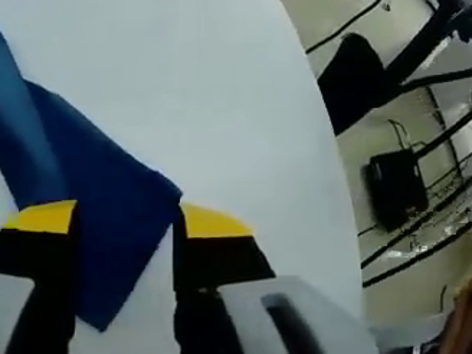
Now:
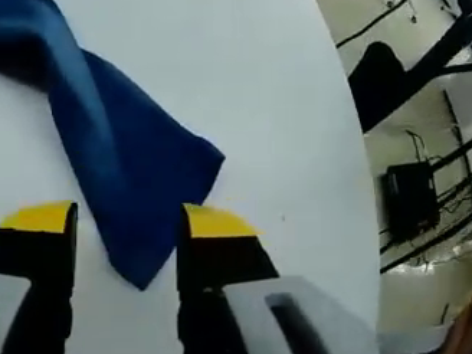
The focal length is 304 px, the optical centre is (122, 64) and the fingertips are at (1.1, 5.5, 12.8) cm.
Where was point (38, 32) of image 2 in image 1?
out of view
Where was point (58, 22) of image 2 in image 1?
[0, 52]
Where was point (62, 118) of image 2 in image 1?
[4, 157]
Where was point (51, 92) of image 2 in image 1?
out of view
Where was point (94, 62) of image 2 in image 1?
[38, 94]
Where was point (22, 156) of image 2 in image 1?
out of view
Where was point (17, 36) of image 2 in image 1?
out of view
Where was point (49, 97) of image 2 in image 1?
out of view
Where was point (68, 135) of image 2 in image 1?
[11, 175]
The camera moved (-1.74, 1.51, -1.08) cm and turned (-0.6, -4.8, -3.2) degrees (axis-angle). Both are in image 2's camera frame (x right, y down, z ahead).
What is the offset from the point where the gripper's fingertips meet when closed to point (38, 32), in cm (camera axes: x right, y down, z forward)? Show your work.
In image 1: out of view, so can't triangulate
Estimated depth: about 18.3 cm
Right of the camera: about -5.3 cm
Down from the camera: about -2.0 cm
Offset = (right, down, depth) - fingertips = (-5.3, -2.0, 18.3) - (1.1, 5.5, 12.8) = (-6.4, -7.5, 5.5) cm
Between the fingers? no
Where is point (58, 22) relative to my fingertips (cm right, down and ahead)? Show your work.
In image 1: (0, 52)
Lens distortion: too large to triangulate
Estimated depth: about 20.2 cm
Right of the camera: about -4.4 cm
Down from the camera: about -2.9 cm
Offset = (right, down, depth) - fingertips = (-4.4, -2.9, 20.2) - (1.1, 5.5, 12.8) = (-5.5, -8.4, 7.4) cm
Between the fingers? no
